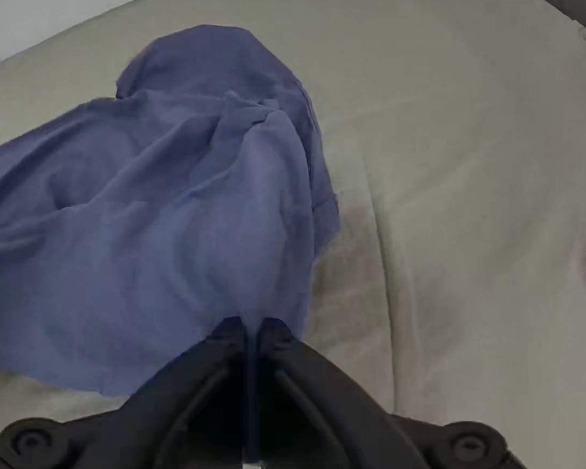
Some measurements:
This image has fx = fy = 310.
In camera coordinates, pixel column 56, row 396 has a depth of 6.1 in.
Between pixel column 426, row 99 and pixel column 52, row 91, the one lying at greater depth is pixel column 52, row 91.
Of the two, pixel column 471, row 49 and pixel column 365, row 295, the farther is pixel column 471, row 49.
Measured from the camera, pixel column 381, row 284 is 7.5 in away.
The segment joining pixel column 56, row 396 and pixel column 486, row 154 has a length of 15.1 in.
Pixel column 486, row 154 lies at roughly 8.9 in from the camera.
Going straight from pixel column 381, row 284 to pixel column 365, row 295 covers 0.5 in.
